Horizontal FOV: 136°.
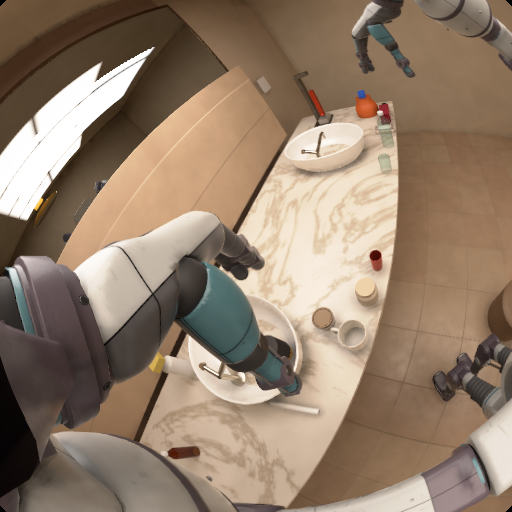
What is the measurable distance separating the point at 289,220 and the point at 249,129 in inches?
30.68

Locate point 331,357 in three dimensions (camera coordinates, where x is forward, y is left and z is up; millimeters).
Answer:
(628, -249, -335)

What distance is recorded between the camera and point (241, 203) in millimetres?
1357

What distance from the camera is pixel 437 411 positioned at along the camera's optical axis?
0.745m

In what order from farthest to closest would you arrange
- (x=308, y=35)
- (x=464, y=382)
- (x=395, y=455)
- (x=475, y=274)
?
1. (x=308, y=35)
2. (x=475, y=274)
3. (x=395, y=455)
4. (x=464, y=382)

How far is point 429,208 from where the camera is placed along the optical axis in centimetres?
146.4

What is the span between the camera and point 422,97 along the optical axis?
1485 mm

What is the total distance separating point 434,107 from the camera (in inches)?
58.61

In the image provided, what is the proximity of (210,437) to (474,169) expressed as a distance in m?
3.001

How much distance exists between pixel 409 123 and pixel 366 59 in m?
2.621

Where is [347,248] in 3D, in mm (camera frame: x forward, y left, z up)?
(811, -366, 30)

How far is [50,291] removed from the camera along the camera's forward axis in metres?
0.040

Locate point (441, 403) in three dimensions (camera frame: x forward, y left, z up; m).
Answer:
(0.758, -1.163, -0.924)

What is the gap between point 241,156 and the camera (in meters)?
1.311

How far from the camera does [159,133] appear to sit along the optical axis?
2.904ft

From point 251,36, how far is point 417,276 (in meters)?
2.710

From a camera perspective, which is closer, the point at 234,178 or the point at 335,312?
the point at 335,312

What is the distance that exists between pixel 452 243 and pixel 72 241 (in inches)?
93.87

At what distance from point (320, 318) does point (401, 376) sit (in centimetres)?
100.9

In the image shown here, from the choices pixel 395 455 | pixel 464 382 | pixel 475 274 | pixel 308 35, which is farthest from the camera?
pixel 308 35

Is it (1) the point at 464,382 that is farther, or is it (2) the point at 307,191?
(2) the point at 307,191

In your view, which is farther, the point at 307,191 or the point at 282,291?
the point at 307,191

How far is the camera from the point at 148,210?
3.002ft
